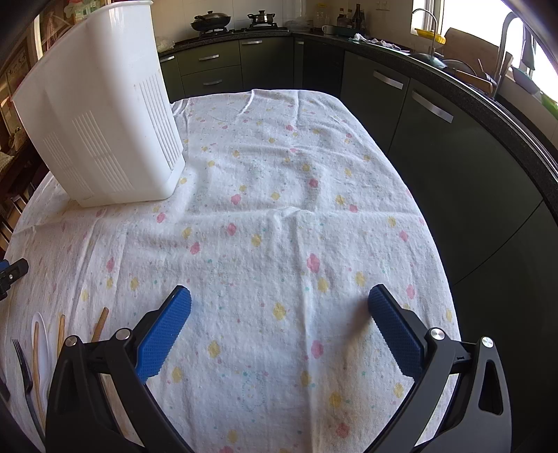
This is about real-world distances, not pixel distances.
Distance (point x=205, y=318, point x=151, y=333): 0.041 meters
dist point x=221, y=273 to point x=268, y=52: 1.703 meters
depth to point x=268, y=52: 1.181 meters
point x=326, y=335 depth estimate: 0.100 meters
sensor-to-point x=295, y=291 distance: 0.116 meters
point-to-point distance point x=245, y=390–point x=295, y=291: 0.062 meters
depth offset point x=221, y=273 relative to point x=245, y=390: 0.039 meters
